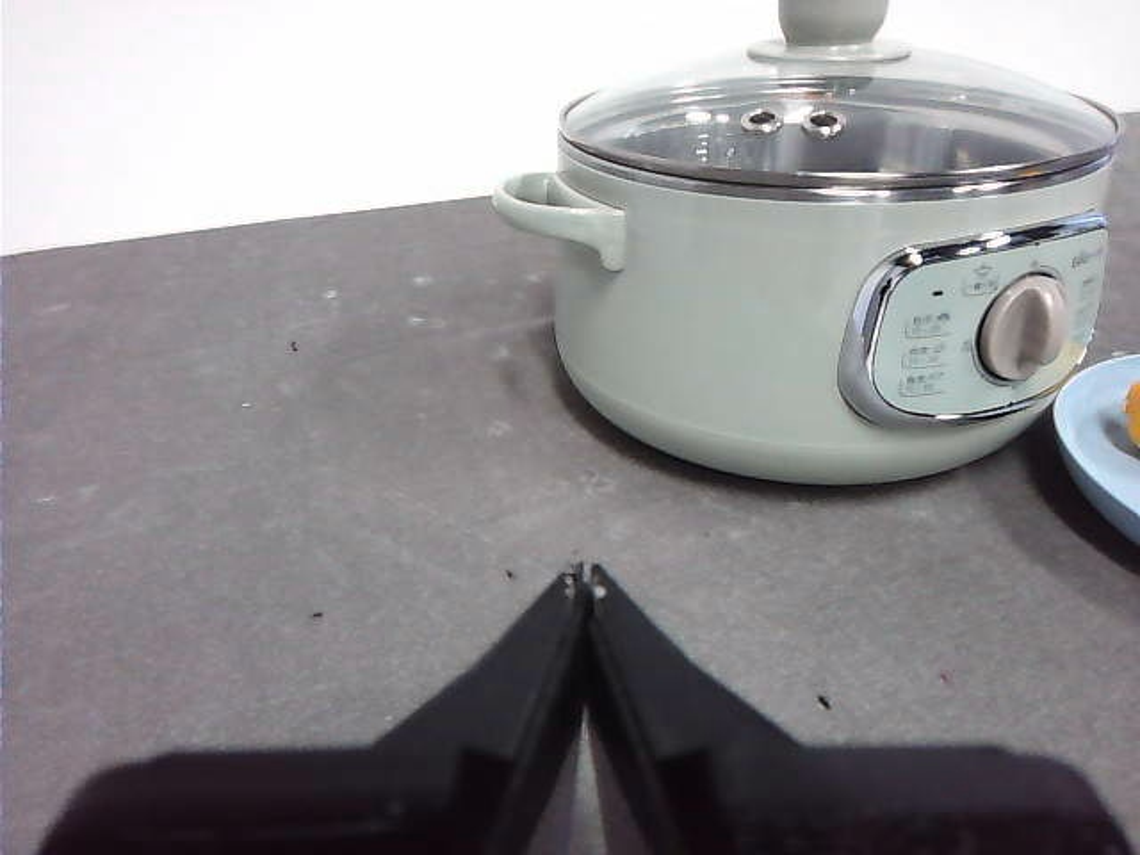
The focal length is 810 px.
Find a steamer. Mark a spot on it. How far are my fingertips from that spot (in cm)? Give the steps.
Where the fingertips would meet: at (582, 591), depth ~ 13.3 cm
Steamer: at (768, 303), depth ~ 29.6 cm
Forward = object depth - fingertip depth = 29.6 - 13.3 = 16.3 cm
Right of the fingertips ~ 6.8 cm
Down from the fingertips ~ -7.3 cm
Total distance = sqrt(forward**2 + right**2 + down**2) = sqrt(16.3**2 + 6.8**2 + (-7.3)**2) = 19.1 cm
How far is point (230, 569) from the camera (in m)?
0.33
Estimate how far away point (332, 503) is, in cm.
36.0
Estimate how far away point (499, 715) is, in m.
0.08
